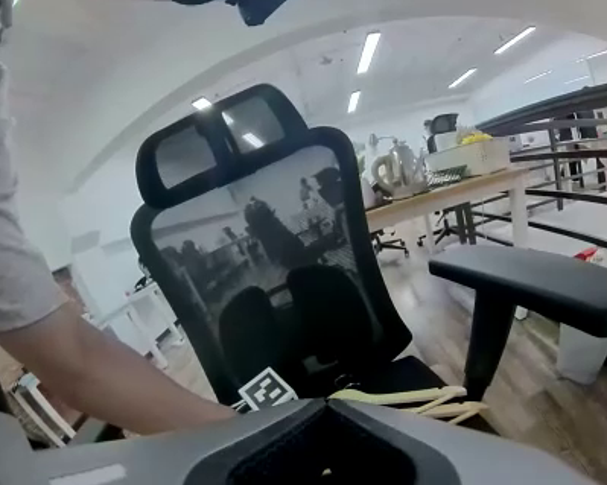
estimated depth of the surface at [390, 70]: 171.0 in
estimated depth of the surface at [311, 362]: 19.2 in
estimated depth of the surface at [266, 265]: 18.9 in
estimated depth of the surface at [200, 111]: 18.6 in
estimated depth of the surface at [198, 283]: 18.7 in
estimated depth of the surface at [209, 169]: 19.0 in
